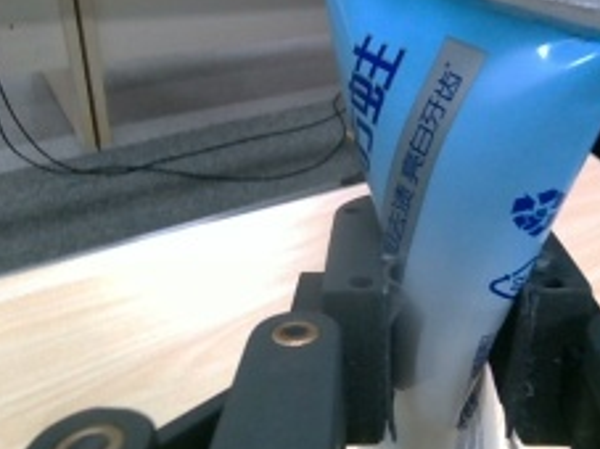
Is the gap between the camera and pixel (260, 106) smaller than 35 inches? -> No.
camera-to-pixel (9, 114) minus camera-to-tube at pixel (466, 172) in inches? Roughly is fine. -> 60 inches.
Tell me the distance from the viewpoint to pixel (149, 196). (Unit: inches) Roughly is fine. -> 56 inches.
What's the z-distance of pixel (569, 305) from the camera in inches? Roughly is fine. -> 3 inches.
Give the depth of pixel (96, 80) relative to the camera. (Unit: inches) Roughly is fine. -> 55 inches.
